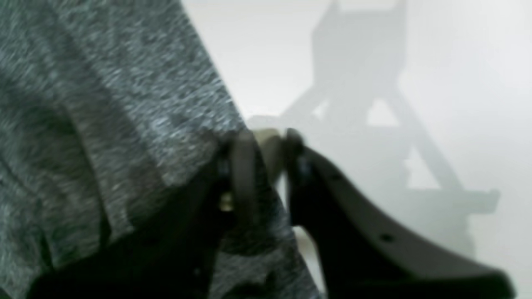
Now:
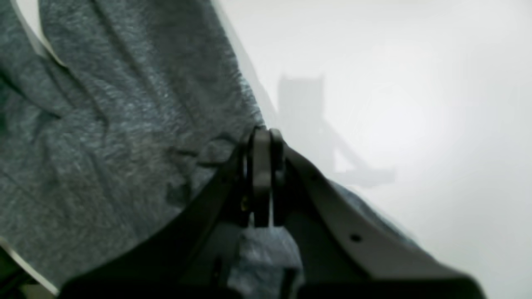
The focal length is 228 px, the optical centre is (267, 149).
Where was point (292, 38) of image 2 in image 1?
out of view
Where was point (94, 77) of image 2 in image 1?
out of view
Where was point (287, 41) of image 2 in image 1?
out of view
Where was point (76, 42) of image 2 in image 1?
out of view
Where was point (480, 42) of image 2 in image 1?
out of view
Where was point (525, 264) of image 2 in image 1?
out of view
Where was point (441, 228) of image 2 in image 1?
out of view
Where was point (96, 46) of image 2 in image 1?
out of view
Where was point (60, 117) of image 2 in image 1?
out of view
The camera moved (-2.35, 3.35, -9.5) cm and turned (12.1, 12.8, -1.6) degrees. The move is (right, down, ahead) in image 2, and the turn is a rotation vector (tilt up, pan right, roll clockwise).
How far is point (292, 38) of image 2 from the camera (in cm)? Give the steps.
In image 1: out of view, so can't triangulate
Depth by eye ≈ 18.7 cm
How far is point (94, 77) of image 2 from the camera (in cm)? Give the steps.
In image 1: out of view, so can't triangulate
Depth by eye ≈ 15.6 cm
